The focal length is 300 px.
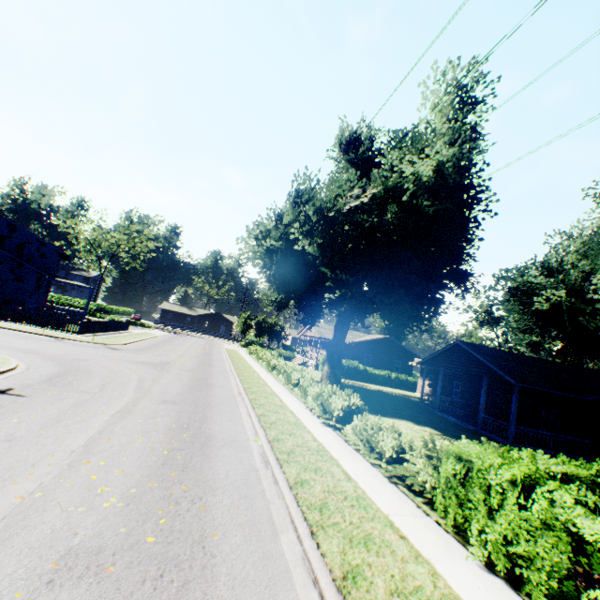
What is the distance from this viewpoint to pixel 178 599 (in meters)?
3.55

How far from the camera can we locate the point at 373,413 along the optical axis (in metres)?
17.9

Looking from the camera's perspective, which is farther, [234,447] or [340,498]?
[234,447]

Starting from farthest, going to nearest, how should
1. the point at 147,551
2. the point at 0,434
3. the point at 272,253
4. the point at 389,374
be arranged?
the point at 389,374 → the point at 272,253 → the point at 0,434 → the point at 147,551

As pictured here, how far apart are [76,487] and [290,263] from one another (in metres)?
20.4

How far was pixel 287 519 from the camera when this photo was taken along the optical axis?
5598 mm

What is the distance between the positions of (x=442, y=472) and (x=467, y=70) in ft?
70.7

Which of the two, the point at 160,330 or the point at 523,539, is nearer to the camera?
the point at 523,539

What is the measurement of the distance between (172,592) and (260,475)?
11.8ft

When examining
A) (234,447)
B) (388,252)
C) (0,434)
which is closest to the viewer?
(0,434)

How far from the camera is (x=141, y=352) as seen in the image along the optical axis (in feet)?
72.8

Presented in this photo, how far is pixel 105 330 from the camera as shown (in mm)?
30281

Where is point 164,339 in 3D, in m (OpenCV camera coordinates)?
(-16.95, 4.98, 37.53)

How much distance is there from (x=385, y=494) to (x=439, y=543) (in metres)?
1.68

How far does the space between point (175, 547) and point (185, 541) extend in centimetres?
19

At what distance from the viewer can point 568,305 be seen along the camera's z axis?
92.4 ft

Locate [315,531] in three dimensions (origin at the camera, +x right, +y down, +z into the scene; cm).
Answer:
(27, 404, 524)

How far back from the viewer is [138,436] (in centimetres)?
777

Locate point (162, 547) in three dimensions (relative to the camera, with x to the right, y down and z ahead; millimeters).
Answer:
(-1962, 3529, 4285)

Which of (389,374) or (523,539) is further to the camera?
(389,374)

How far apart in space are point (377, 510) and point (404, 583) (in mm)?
1994

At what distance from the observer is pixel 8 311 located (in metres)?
23.2

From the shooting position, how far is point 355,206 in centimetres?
1884
